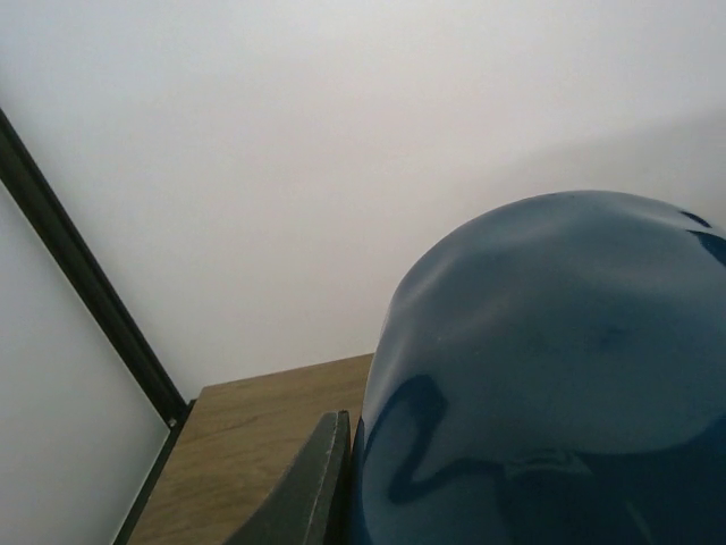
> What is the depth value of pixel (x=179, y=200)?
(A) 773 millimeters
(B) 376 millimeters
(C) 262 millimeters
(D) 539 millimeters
D
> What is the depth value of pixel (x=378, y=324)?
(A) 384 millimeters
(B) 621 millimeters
B
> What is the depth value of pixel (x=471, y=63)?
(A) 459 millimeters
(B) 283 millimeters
A
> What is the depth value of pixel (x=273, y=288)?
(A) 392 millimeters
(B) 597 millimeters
B
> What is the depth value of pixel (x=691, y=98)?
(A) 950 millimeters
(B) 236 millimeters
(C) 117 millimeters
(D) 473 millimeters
D
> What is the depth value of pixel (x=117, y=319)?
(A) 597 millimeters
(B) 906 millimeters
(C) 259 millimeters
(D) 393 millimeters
A
